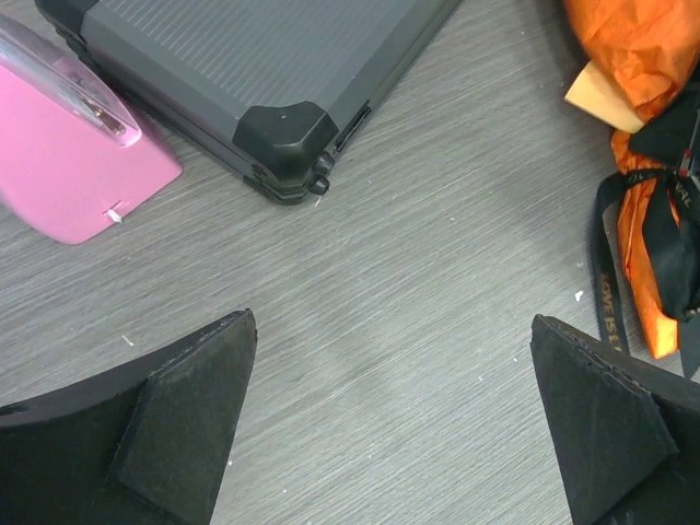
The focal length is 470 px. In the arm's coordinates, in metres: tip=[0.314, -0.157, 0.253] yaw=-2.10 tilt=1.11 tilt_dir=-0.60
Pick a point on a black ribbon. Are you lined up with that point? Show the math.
Black ribbon: pixel (698, 246)
Spot straight below the gripper: (351, 353)
Error right in the image ≈ 0.270 m
Error up in the image ≈ 0.084 m
Image right, in the arm's axes = (cos(yaw), sin(yaw)) = (cos(-2.10), sin(-2.10)) = (-0.505, -0.863)
Image up, in the arm's axes = (-sin(yaw), cos(yaw)) = (0.863, -0.505)
Move = error right × image right + error up × image up = 0.270 × (-0.505, -0.863) + 0.084 × (0.863, -0.505) = (-0.064, -0.275) m
Goal = tip + move = (0.314, -0.157) + (-0.064, -0.275) = (0.250, -0.432) m
Length of the move = √((-0.064)² + (-0.275)²) = 0.282 m
Lined up (within 0.02 m)? 0.282 ≥ 0.02, so no
